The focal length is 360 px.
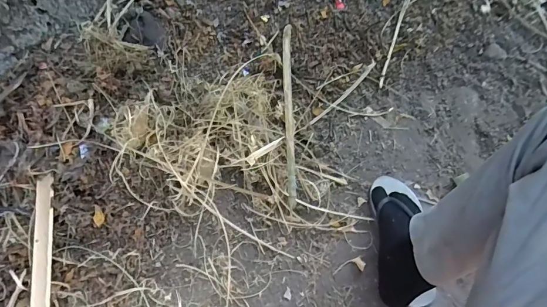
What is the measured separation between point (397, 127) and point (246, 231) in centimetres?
42.5

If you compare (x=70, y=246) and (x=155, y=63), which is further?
(x=155, y=63)

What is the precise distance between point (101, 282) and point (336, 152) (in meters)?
0.56

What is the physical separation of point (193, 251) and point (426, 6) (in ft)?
2.79

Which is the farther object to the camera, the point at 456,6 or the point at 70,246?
the point at 456,6

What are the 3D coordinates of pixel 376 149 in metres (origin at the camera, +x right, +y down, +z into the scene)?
(0.238, -0.010, 0.828)

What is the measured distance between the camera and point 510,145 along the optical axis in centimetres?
42.4

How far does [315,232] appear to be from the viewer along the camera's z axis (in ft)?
2.44

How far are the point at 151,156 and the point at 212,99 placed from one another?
0.549ft

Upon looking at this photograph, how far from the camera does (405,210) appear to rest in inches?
27.92

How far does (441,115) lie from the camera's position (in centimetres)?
85.6

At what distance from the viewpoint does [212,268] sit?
71.9 centimetres

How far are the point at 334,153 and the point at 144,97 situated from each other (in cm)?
43.9

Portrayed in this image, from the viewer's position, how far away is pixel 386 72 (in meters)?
0.90

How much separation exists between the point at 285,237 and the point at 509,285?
0.44 m

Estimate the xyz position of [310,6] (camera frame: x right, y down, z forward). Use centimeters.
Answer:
(9.6, -38.1, 92.7)

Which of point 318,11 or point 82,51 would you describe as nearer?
point 82,51

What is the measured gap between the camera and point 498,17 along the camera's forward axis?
3.207 feet

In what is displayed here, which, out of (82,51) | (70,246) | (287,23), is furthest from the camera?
(287,23)

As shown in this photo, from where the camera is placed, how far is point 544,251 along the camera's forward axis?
1.118 feet

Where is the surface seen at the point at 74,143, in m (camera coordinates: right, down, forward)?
(-0.407, -0.021, 0.735)

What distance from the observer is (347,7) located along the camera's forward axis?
941mm

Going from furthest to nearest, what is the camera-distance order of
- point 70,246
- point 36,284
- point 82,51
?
1. point 82,51
2. point 70,246
3. point 36,284
